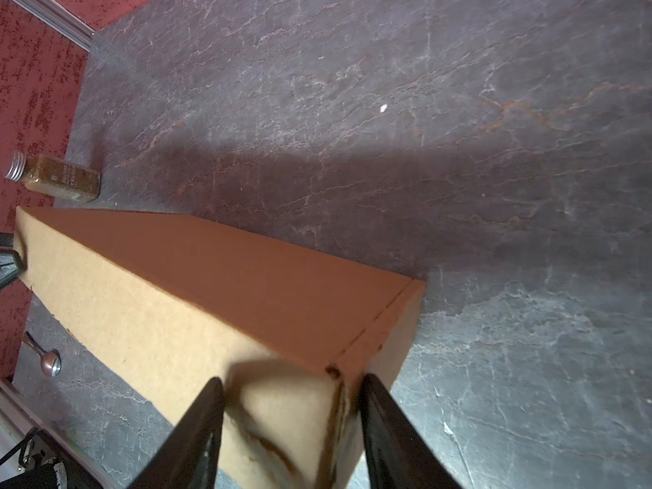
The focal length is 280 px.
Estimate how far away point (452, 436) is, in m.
0.195
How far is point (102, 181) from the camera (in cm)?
49.8
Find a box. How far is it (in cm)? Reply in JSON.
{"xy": [175, 301], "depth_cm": 10.9}
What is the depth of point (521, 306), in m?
0.188
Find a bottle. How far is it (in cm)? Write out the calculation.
Pixel: (56, 177)
Endpoints: (49, 195), (59, 158)
Apparent size = √((59 - 49)² + (195 - 158)²) = 38 px
Real size ≈ 5.9 cm
Depth = focal length · real size / apparent size = 280 · 5.9 / 38 = 43.5 cm
